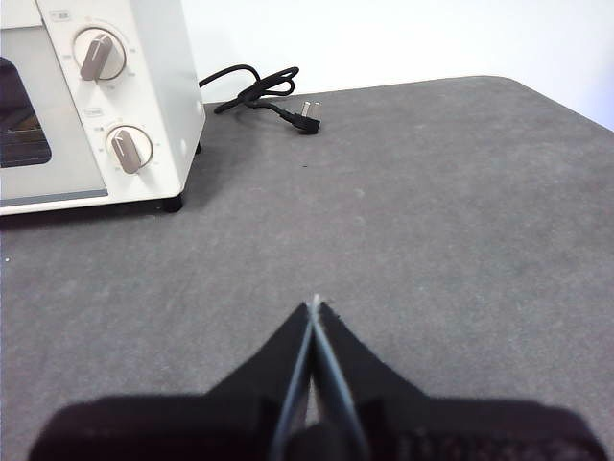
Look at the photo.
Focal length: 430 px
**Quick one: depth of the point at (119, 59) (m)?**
Estimated at 0.326m.

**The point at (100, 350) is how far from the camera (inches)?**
Roughly 11.1in.

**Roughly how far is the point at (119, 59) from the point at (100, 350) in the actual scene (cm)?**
The distance is about 21.1cm.

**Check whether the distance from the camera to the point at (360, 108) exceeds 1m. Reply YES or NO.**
NO

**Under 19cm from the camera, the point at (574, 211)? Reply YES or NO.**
NO

